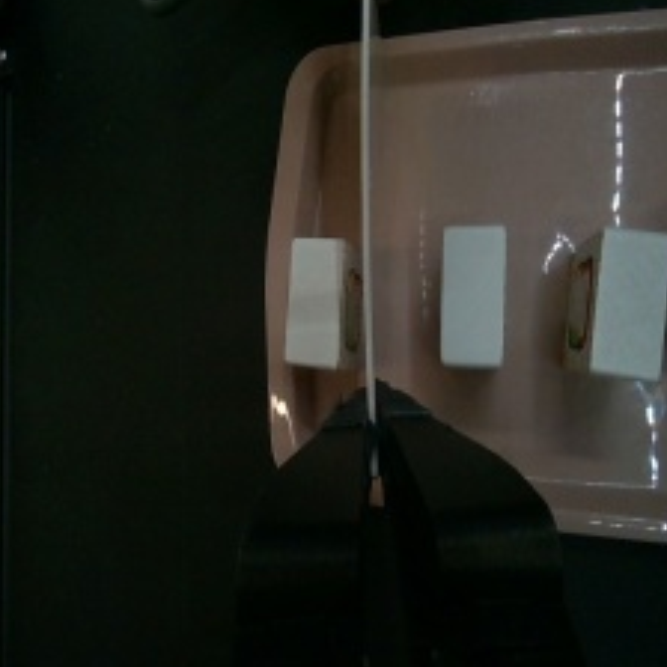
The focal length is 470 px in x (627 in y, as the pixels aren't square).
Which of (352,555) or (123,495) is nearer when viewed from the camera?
(352,555)

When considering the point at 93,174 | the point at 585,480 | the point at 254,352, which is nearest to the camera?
the point at 585,480

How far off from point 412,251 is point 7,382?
0.688 feet

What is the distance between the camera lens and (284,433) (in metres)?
0.184

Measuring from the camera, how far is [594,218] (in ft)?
0.578

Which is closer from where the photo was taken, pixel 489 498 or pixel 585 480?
pixel 489 498

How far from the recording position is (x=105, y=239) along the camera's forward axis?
0.765ft

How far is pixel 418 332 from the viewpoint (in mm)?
189

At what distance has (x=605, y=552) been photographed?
164 millimetres

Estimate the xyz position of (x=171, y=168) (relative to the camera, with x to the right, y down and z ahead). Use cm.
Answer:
(-7.8, -6.0, 22.8)

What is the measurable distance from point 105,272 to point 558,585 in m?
0.223

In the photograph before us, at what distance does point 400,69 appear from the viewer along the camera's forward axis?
19.6 centimetres

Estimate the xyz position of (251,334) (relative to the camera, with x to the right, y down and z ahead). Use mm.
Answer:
(-36, 0, 208)

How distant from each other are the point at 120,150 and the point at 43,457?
0.119 metres

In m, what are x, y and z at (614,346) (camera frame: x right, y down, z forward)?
(0.086, 0.003, 0.139)

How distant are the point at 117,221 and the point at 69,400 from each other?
0.226ft

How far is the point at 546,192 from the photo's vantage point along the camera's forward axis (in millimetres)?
182

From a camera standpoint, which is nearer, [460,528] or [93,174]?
[460,528]

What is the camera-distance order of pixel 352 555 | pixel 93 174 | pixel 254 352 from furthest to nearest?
1. pixel 93 174
2. pixel 254 352
3. pixel 352 555

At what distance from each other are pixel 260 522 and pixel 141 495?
15.9 centimetres

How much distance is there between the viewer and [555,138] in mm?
183

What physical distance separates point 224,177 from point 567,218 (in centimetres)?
14.9

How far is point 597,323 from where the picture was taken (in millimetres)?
141
